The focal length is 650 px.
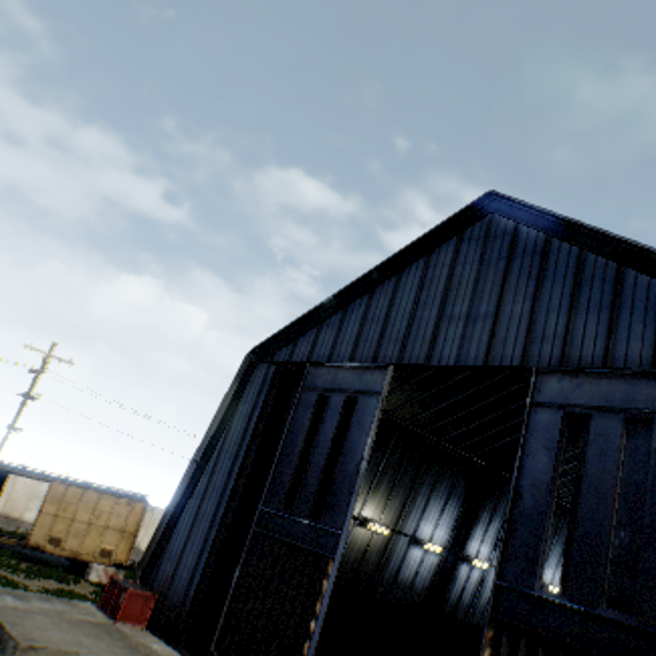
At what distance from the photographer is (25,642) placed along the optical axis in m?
19.6

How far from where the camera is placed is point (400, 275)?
24052 millimetres

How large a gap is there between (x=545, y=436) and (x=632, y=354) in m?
3.05

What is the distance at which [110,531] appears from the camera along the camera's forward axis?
121ft

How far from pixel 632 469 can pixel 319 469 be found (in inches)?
424

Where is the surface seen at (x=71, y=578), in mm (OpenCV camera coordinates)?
(-12545, 12262, 35122)

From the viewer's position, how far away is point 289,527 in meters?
22.7

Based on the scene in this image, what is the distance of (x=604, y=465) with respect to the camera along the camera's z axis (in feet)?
50.1

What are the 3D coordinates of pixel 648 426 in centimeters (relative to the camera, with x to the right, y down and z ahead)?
(757, 229, 1495)

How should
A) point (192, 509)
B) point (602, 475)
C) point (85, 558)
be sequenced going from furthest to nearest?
point (85, 558), point (192, 509), point (602, 475)

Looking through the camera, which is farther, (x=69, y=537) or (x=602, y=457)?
(x=69, y=537)

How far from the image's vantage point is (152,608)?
26.9 m

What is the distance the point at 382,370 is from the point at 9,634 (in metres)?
13.2

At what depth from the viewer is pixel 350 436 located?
22258mm

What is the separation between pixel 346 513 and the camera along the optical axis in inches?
825

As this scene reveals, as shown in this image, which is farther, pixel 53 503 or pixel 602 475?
pixel 53 503

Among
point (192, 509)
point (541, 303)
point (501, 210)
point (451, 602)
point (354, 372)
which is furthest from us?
point (451, 602)

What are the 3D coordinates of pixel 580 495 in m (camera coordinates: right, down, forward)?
(6.04, 3.91, 15.43)

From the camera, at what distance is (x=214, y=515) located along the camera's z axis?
86.6ft

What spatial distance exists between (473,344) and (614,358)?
4.70m

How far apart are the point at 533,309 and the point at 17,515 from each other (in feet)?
124

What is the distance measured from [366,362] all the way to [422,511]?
651 inches

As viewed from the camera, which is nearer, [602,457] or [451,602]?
[602,457]
